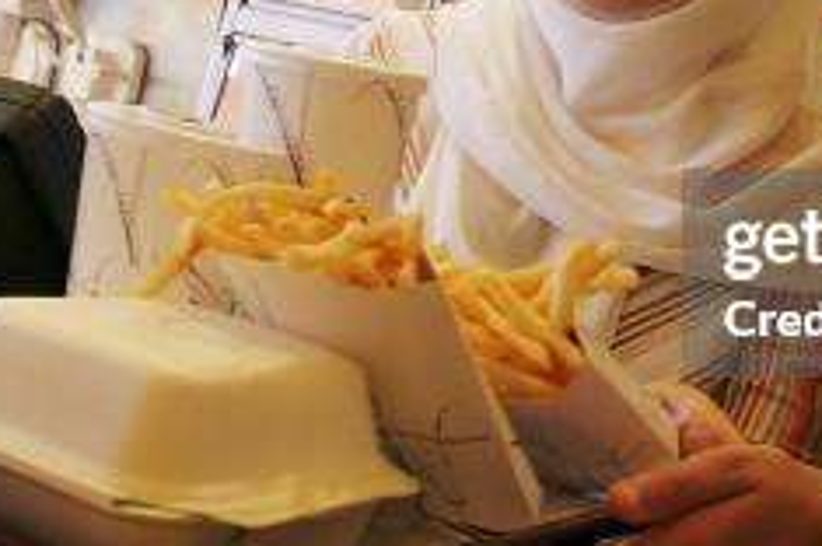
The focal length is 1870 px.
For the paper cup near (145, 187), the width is 9.9 cm.
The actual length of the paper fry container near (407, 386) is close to 16.1 cm.
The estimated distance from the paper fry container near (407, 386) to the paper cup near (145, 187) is 22.5 cm.
